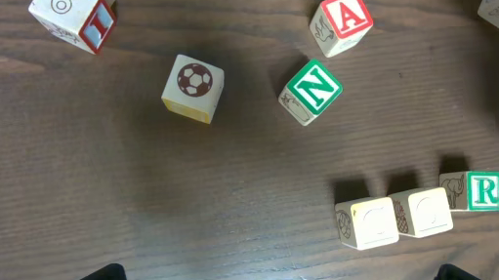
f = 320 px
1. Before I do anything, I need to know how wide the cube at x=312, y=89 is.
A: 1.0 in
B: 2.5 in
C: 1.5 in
C
